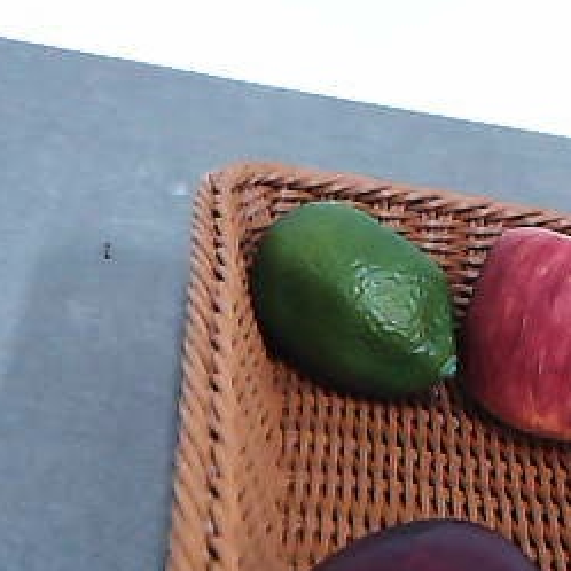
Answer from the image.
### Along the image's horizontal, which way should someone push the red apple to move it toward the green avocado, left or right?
left

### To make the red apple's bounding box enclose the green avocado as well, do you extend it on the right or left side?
left

